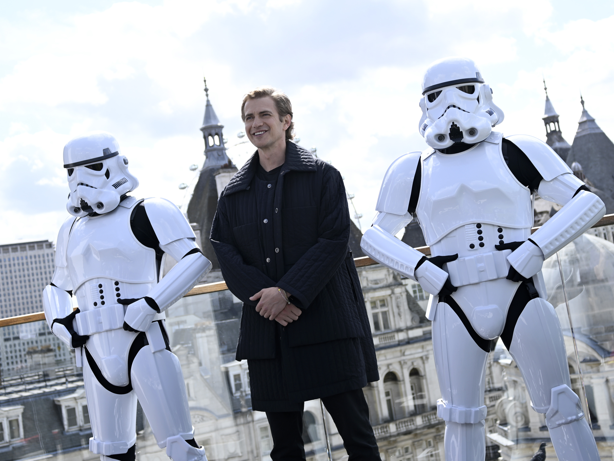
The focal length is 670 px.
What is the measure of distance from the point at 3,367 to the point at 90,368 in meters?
1.39

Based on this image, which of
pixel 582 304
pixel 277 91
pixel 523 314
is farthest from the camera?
pixel 582 304

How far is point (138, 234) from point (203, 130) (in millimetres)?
60499

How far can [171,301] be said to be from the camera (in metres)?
2.94

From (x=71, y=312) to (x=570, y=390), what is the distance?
2.21 metres

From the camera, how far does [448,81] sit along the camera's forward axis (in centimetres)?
267

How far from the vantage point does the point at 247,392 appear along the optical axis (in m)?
4.06

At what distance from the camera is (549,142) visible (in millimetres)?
68049

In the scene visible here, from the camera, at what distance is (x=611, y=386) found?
3.87m

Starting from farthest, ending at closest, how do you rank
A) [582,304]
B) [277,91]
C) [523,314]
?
[582,304], [277,91], [523,314]

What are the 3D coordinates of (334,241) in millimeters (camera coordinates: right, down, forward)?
(111, 43, 2700)

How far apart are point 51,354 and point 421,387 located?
2.31 m

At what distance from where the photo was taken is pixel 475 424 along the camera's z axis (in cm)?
261

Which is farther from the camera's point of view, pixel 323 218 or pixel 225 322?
pixel 225 322

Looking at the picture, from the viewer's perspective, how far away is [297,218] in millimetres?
2783

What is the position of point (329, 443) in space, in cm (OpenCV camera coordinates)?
(13, 120, 376)

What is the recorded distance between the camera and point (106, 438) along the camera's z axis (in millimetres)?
2908

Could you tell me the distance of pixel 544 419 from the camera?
8.64 ft

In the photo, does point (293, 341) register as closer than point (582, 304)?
Yes

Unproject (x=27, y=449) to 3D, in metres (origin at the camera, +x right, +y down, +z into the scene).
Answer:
(-1.64, 1.29, 3.91)

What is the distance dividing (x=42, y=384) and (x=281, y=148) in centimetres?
224

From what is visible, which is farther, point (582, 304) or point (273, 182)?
point (582, 304)

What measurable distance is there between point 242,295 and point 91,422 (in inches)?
36.9
